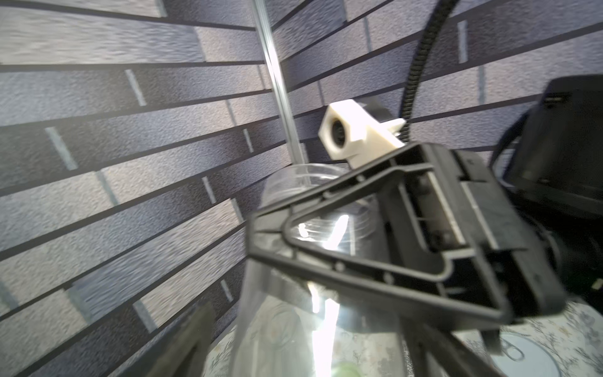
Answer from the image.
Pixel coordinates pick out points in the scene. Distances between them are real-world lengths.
**Distance of point <366, 16> relative to point <128, 125>? Reply in plain English.**
It's about 582mm.

**the depth at point <128, 125>? Reply in plain English.**
I'd estimate 445mm.

**whether point <490, 31> is farther from the viewer than point <366, 16>**
no

